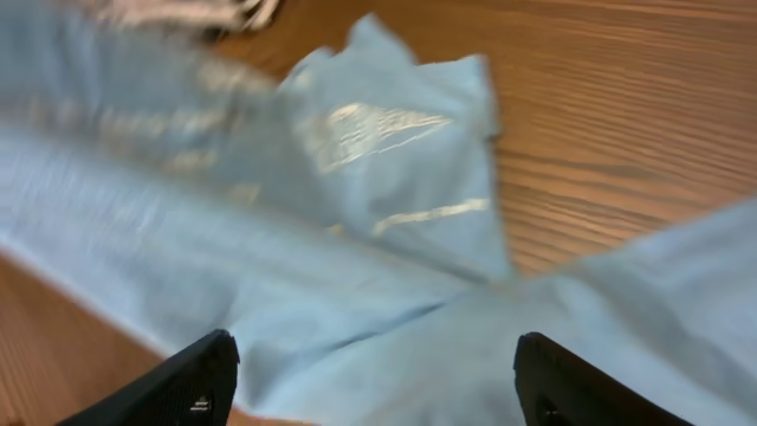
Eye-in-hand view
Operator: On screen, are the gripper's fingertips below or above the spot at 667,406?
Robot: above
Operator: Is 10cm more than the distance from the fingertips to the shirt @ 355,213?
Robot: no
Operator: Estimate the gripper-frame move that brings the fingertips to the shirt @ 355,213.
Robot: left 1.6cm / down 5.0cm / forward 18.9cm
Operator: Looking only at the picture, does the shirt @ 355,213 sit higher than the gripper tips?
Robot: yes
